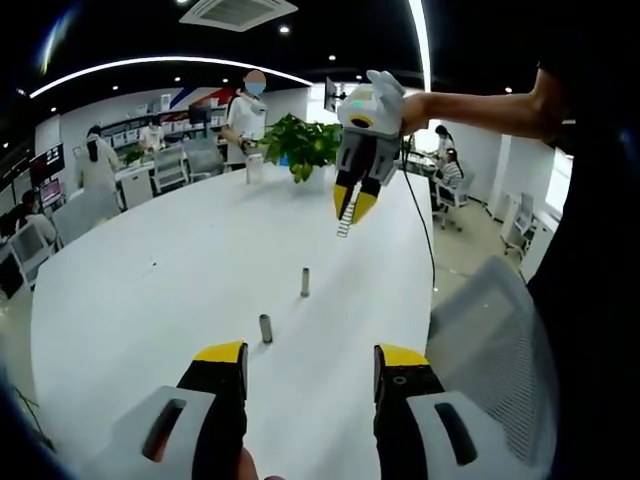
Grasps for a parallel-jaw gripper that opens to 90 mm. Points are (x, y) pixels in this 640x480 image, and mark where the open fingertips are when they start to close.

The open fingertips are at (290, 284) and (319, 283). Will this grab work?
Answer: Yes

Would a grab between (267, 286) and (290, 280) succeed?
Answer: No

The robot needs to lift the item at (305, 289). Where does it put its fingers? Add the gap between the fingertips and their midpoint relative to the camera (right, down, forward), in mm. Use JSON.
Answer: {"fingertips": [[299, 274], [312, 292]], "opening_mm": 50, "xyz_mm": [-15, 58, 363]}

